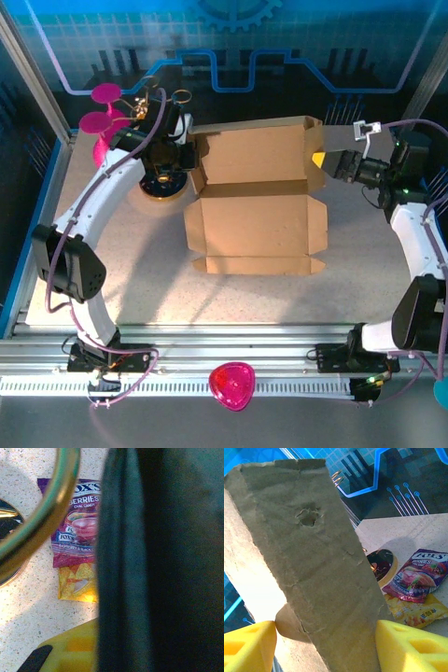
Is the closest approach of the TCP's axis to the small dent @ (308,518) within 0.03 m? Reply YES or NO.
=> NO
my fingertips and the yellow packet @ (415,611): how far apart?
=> 0.359 m
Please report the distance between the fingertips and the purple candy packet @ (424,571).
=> 0.387 m
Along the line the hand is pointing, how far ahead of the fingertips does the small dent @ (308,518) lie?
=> 0.016 m
